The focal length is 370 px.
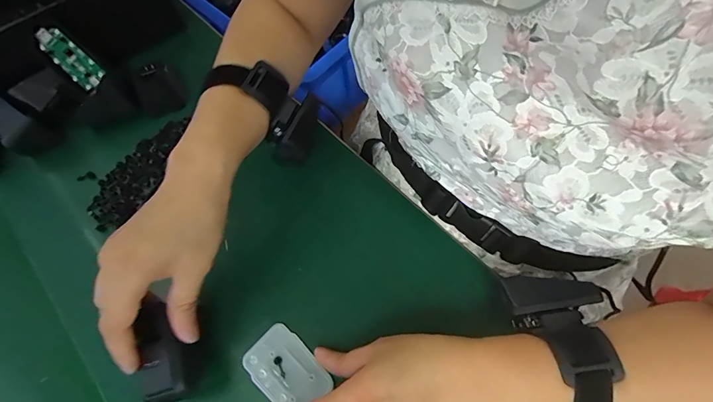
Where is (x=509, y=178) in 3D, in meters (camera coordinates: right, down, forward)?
(0.080, -0.012, 0.193)

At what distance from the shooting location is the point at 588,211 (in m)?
0.174

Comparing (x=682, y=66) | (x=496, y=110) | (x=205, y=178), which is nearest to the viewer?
(x=682, y=66)

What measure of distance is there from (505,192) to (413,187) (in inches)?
5.76

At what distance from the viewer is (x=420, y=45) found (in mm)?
192

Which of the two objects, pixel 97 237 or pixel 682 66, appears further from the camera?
pixel 97 237

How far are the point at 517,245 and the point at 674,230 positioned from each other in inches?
6.09

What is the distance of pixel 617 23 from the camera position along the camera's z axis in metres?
0.131

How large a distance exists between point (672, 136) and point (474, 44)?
0.312 feet

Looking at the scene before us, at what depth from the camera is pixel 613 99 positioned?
14.9cm

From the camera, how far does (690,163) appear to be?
154 millimetres

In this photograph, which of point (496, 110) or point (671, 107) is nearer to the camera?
point (671, 107)

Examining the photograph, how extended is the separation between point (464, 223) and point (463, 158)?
124 mm

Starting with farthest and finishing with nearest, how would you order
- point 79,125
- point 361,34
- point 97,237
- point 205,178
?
point 79,125 → point 97,237 → point 205,178 → point 361,34

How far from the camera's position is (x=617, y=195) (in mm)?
167

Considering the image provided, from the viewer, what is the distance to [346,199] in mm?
337

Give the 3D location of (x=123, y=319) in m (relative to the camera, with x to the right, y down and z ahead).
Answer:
(-0.147, 0.074, 0.233)

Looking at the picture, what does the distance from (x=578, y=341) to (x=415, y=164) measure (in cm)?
17.6

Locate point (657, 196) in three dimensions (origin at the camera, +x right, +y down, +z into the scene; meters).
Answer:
(0.131, -0.002, 0.161)

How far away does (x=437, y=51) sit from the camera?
7.58 inches

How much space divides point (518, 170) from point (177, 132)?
0.355m

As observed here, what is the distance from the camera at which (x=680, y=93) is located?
0.137 m

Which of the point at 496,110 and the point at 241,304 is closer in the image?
the point at 496,110
